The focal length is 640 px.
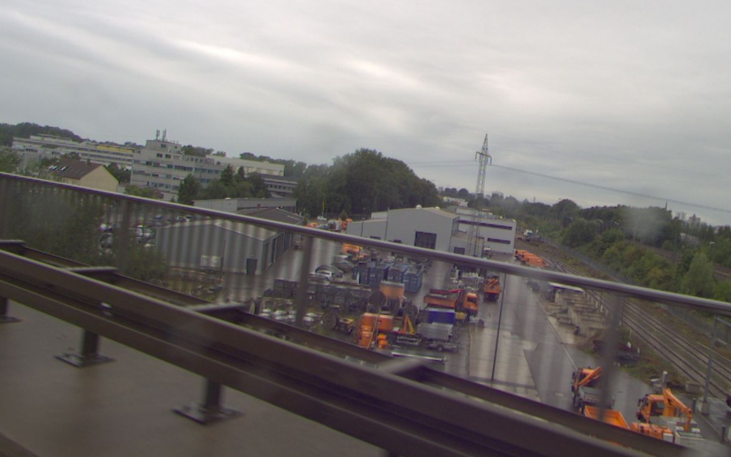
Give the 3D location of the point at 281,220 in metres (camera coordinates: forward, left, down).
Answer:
(4.77, 0.59, -0.06)

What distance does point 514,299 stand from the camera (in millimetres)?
3640

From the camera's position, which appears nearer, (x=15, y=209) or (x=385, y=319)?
(x=15, y=209)

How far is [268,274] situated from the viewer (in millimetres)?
4970

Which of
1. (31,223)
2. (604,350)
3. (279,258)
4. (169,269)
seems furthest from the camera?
(604,350)

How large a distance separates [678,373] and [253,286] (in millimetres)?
68908

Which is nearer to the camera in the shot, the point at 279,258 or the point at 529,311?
the point at 529,311

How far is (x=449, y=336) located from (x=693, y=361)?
1180 inches

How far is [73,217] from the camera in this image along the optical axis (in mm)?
6776

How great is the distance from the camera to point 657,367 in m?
64.3

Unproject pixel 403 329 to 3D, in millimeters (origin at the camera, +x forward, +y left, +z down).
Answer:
(64833, -4048, 9888)

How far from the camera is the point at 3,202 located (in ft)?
25.5

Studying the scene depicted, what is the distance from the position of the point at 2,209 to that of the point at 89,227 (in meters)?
1.80

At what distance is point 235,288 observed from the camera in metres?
5.18

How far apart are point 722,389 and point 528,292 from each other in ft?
220

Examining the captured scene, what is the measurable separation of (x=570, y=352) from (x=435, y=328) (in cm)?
1595

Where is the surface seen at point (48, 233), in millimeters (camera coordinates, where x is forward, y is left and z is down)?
(6989, 3130, 46)

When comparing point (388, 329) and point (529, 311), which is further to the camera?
point (388, 329)

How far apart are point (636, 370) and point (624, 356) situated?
3.18 m

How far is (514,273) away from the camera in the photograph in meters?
3.57

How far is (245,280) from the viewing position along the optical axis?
203 inches

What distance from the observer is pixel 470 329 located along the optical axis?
75.3 metres

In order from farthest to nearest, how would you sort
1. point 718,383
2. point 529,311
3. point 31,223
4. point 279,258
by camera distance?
point 718,383 → point 31,223 → point 279,258 → point 529,311
